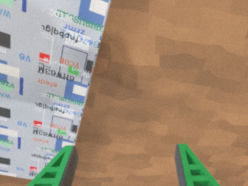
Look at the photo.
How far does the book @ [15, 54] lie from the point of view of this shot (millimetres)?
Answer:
144 millimetres
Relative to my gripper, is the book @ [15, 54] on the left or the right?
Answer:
Left
